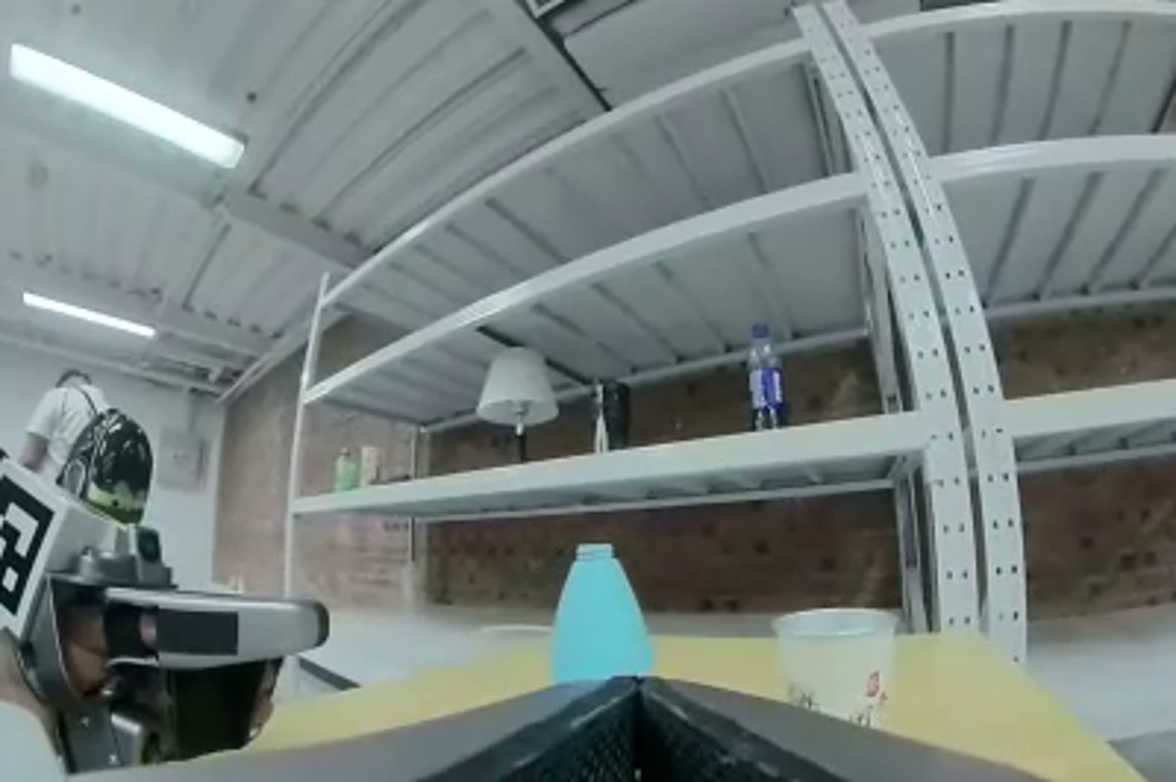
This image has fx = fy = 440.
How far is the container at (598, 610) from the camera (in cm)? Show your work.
True size: about 6.0 cm
Edges: (557, 614), (642, 614)
Size in the image = 642 - 557 = 85 px
Depth = focal length * true size / size in the image = 440 * 6.0 / 85 = 31.1 cm
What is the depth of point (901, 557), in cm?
99.7
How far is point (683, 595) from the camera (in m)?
1.338
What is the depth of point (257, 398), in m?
3.610
